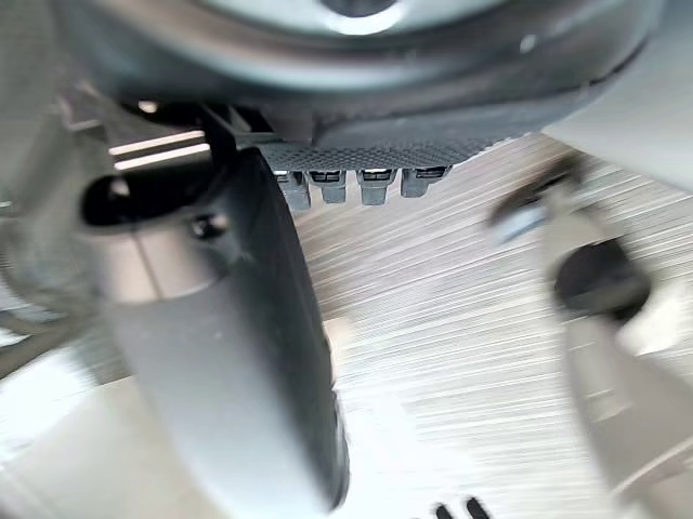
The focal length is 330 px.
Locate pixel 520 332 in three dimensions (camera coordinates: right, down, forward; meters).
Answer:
(0.390, 0.161, 0.773)

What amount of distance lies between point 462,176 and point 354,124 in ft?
2.11

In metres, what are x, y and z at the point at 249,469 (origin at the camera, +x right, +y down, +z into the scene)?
(-0.022, 0.042, 0.067)

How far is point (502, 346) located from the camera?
80.1 cm

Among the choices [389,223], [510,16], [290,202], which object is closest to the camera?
[510,16]

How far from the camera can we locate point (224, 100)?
5.3 centimetres

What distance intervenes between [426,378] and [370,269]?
356mm

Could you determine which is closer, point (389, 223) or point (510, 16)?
point (510, 16)

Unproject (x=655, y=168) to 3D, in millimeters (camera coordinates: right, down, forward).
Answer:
(155, -49, 167)

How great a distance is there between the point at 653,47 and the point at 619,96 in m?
0.02

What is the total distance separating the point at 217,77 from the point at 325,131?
21 millimetres

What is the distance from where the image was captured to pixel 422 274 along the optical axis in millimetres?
773

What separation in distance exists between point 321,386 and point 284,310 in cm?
2.2

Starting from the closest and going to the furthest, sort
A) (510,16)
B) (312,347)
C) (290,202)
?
(510,16)
(312,347)
(290,202)

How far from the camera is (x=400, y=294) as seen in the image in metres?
0.81

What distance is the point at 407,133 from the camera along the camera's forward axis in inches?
2.56

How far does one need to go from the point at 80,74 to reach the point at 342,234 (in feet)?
2.41

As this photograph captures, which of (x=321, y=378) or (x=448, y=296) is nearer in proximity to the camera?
(x=321, y=378)

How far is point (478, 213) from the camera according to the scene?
0.67m

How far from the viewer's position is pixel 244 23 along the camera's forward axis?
0.04 metres

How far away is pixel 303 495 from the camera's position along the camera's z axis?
0.08 meters

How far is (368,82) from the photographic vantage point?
0.05m

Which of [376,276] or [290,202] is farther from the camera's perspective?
[376,276]
